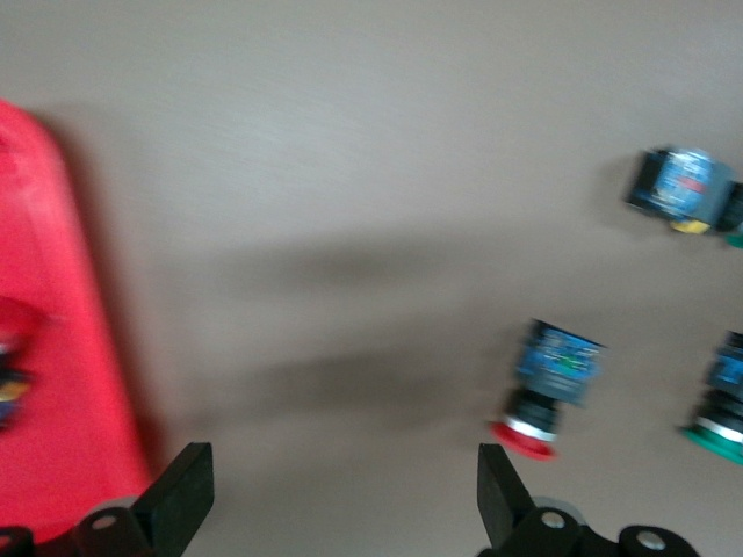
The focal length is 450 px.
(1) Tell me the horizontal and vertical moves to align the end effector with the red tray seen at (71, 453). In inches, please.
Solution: 6.8 inches left, 1.9 inches down
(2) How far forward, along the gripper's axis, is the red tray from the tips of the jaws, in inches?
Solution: Roughly 3.9 inches
